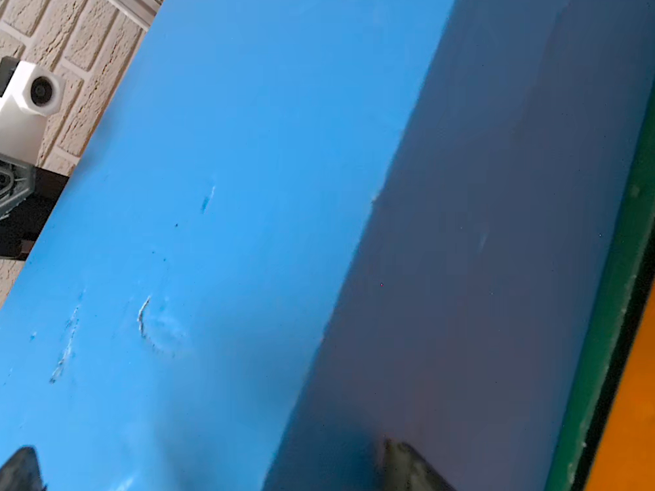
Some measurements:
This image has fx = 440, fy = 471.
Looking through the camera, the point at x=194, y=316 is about 11.9cm away.
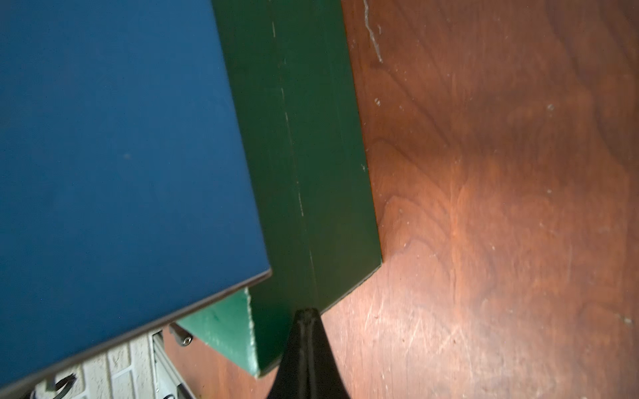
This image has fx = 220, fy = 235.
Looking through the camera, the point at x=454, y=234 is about 13.6cm away.
